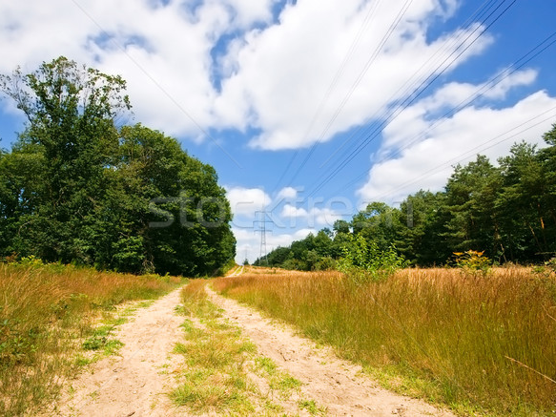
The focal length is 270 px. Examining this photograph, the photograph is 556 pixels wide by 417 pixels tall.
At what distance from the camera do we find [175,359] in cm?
404

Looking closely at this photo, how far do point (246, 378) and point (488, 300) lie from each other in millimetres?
3445

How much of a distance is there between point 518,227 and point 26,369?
4068 cm

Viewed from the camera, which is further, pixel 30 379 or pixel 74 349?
pixel 74 349

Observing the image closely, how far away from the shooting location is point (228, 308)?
1033 centimetres

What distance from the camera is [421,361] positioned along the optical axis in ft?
11.6

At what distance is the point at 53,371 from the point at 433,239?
54.1 m

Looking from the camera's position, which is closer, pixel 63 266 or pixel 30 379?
pixel 30 379

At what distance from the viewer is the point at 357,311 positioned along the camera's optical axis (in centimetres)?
529

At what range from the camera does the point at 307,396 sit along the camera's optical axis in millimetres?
2978

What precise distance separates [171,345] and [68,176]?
20469mm

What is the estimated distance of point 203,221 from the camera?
35.7 meters

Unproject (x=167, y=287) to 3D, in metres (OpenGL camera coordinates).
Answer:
(-7.91, -5.68, -19.44)

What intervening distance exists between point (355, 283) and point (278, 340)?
2340mm

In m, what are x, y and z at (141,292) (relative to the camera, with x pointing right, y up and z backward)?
(-6.34, -3.91, -12.66)

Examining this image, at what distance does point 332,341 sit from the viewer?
5.10m

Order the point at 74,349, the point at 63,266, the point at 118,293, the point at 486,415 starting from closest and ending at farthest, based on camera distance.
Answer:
the point at 486,415
the point at 74,349
the point at 118,293
the point at 63,266

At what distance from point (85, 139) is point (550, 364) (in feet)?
81.0

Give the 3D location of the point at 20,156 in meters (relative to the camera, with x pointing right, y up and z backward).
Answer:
(-28.13, 5.71, -29.85)

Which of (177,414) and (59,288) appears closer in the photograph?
(177,414)

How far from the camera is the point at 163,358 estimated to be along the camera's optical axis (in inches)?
161

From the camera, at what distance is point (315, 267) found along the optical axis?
11.5m

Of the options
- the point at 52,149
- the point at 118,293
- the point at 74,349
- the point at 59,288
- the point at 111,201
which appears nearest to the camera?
the point at 74,349
